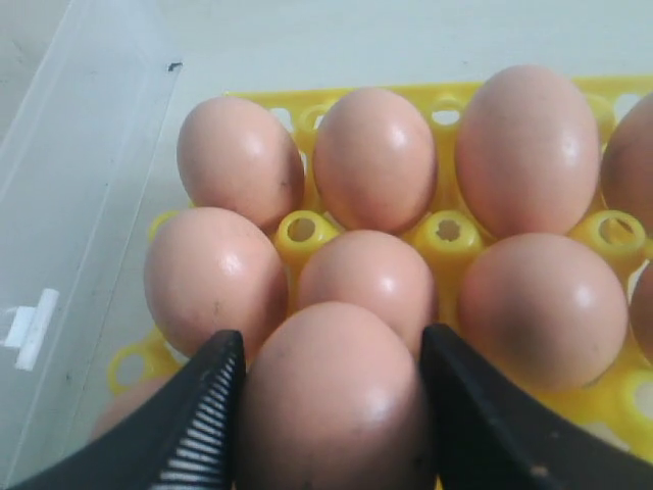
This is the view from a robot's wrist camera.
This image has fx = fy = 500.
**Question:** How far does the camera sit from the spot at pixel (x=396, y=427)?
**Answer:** 8.9 cm

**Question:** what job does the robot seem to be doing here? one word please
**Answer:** picking

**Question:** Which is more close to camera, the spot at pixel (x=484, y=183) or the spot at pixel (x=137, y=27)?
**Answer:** The spot at pixel (x=484, y=183)

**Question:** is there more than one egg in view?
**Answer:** yes, there are several eggs in view.

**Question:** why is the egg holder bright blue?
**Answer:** the egg holder is actually yellow, not blue.

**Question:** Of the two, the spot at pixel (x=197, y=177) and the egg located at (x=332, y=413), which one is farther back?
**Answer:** The spot at pixel (x=197, y=177)

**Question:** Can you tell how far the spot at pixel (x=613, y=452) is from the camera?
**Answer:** 6.7 cm

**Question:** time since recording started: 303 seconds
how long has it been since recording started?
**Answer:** it's been 303 seconds since recording started.

